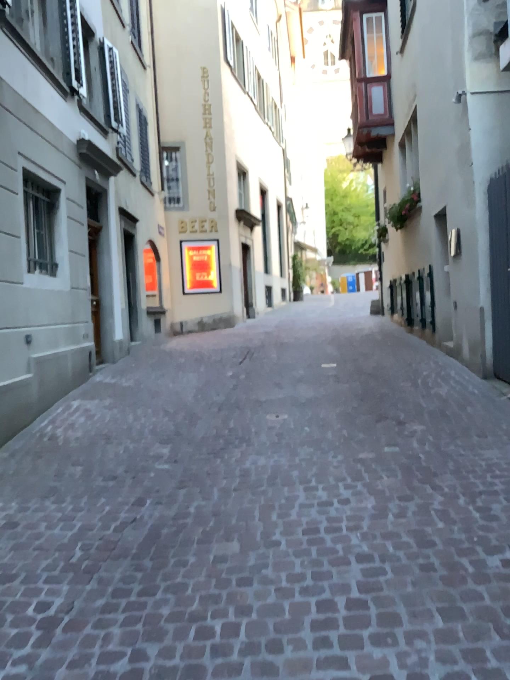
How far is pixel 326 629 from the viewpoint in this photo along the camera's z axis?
201 centimetres

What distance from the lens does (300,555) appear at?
2559mm

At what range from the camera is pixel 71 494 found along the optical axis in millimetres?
3516

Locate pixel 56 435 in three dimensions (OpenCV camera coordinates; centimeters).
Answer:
(-167, 87, 481)

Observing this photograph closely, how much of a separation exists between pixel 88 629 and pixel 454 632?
4.38 feet

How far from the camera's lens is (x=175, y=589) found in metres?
2.38

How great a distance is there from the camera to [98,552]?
2.77 meters

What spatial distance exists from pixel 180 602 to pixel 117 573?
0.42 meters

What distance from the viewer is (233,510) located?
316 centimetres

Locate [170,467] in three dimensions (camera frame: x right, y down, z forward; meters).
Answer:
(-0.58, 0.94, 3.97)

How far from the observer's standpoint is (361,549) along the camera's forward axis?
2.55 m

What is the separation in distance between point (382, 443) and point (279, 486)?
1.00 meters

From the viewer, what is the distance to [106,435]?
189 inches

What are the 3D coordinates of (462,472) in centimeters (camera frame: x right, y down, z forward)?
(124, 83, 338)

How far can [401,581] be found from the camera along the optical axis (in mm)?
2266

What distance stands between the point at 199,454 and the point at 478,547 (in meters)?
2.23
